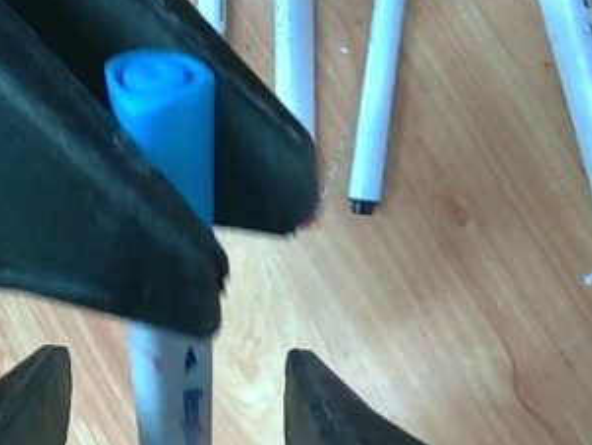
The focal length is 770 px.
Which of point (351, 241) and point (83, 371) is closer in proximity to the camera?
point (351, 241)

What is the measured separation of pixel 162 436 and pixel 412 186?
154 mm

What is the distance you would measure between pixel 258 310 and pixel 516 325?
85 millimetres

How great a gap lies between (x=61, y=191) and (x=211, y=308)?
0.021 meters

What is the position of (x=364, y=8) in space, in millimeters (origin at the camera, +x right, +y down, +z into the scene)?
(21, -68, 253)

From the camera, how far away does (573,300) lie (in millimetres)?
238

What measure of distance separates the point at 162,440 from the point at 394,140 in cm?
15.7

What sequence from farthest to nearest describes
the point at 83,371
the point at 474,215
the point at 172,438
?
the point at 83,371, the point at 474,215, the point at 172,438

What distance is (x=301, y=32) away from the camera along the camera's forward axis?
0.252 metres

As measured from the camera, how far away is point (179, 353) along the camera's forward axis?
0.351ft

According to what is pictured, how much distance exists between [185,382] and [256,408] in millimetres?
168

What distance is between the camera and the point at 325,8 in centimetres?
25.6

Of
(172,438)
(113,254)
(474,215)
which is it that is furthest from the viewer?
(474,215)

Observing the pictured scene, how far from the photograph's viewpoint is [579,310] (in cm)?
23.7

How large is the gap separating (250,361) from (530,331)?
0.307 feet

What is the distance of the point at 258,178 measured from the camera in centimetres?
9.5

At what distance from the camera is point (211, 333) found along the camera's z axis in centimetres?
8.9

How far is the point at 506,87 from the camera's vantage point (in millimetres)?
241

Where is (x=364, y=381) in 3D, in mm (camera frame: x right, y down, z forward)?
(23, 53, 259)

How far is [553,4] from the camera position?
9.03 inches

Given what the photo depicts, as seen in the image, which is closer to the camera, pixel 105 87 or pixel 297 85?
pixel 105 87

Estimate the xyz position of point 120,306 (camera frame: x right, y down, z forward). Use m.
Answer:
(-0.021, 0.010, 0.089)

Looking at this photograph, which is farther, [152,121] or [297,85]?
[297,85]
